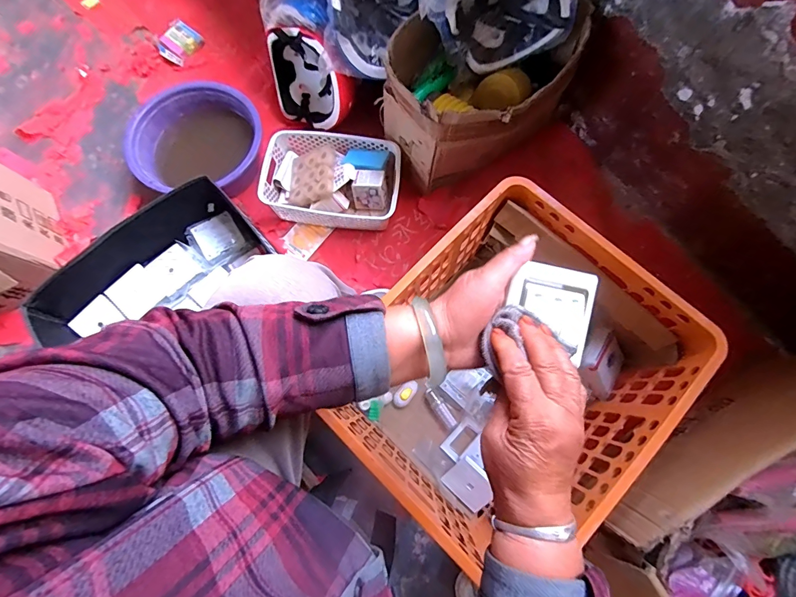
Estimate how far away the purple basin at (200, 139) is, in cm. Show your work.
Endpoints: (123, 138), (261, 138)
Physical size ≈ 32.6 cm
Size in pixels = 261 - 123 = 138 px
Focal length ≈ 380 px
Depth = focal length × physical size / size in pixels = 380 × 32.6 / 138 = 89.8 cm
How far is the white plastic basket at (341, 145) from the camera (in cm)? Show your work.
Endpoints: (258, 180), (399, 180)
Physical size ≈ 32.2 cm
Size in pixels = 399 - 258 = 141 px
Depth = focal length × physical size / size in pixels = 380 × 32.2 / 141 = 86.8 cm
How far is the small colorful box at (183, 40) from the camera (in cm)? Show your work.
Endpoints: (193, 28), (166, 59)
Physical size ≈ 11.1 cm
Size in pixels = √((193 - 166)² + (59 - 28)²) = 41 px
Depth = focal length × physical size / size in pixels = 380 × 11.1 / 41 = 102.9 cm
